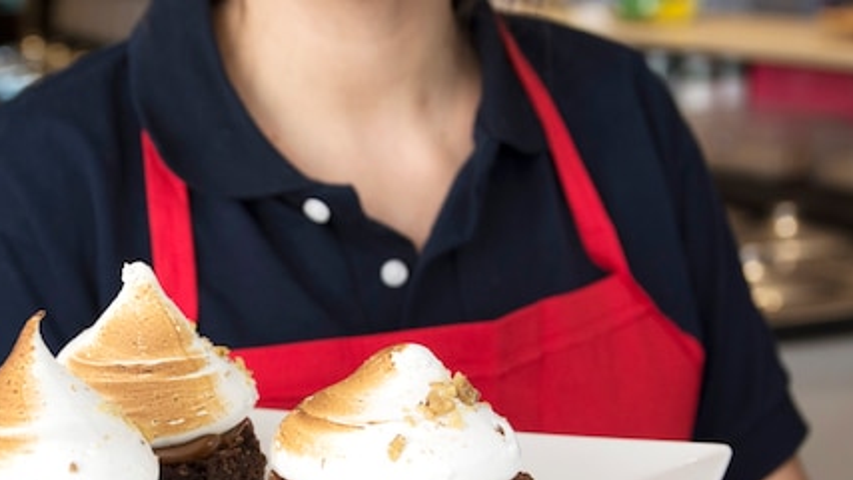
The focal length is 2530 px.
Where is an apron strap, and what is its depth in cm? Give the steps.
Pixel: (570, 167)
Edges: (500, 17), (618, 273)
Size in pixels = sqrt((618 - 500)^2 + (273 - 17)^2) = 282 px
Actual size: about 11.7 cm
Depth = focal length * actual size / size in pixels = 2530 * 11.7 / 282 = 105.0 cm
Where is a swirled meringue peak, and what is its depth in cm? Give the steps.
Pixel: (396, 433)
Edges: (274, 437), (512, 431)
Size in pixels = sqrt((512 - 274)^2 + (437 - 431)^2) = 238 px
Actual size: about 7.4 cm
Depth = focal length * actual size / size in pixels = 2530 * 7.4 / 238 = 78.7 cm
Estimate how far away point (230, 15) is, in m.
1.05
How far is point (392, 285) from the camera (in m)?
1.00
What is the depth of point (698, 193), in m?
1.08
